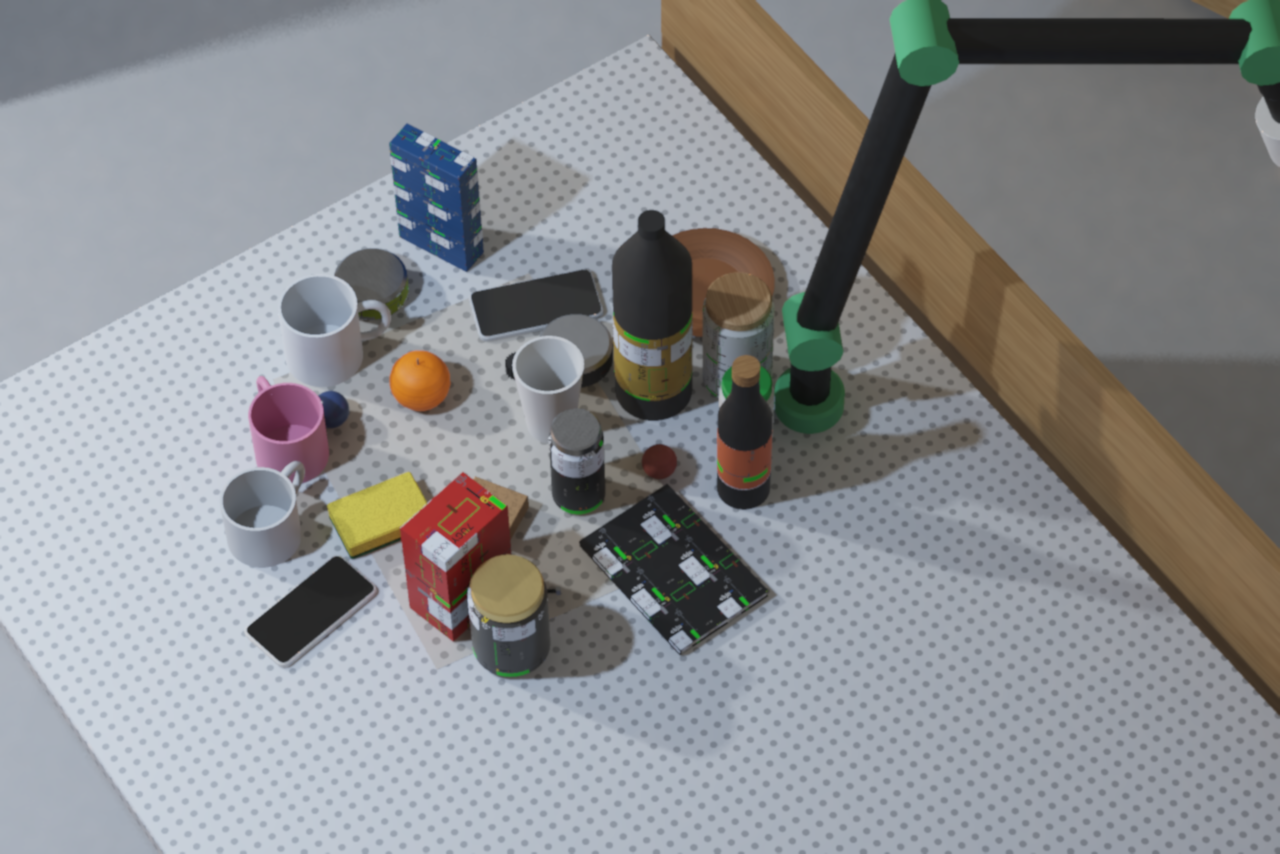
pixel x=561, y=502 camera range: 400 cm
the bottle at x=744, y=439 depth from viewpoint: 390 cm
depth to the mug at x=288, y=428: 408 cm
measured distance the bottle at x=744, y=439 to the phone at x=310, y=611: 51 cm
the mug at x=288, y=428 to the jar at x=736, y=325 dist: 53 cm
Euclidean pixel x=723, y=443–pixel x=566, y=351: 22 cm
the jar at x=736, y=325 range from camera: 397 cm
